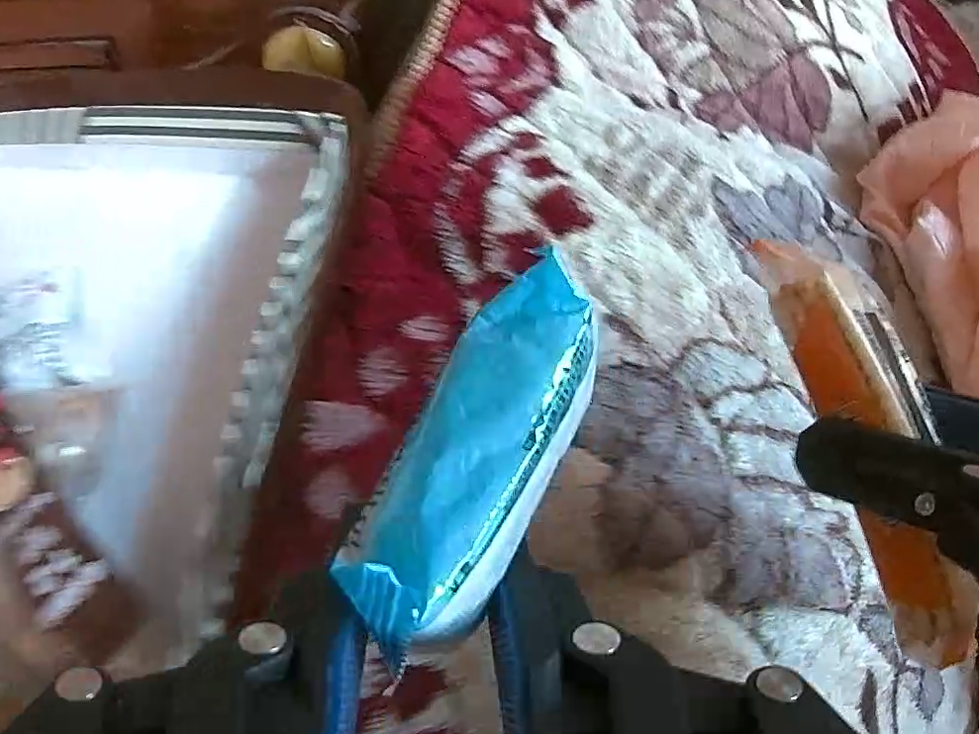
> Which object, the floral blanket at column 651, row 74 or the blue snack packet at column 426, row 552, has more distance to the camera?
floral blanket
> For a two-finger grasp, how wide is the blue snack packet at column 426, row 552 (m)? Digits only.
0.024
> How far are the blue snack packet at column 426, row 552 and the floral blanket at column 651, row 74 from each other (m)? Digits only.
0.399
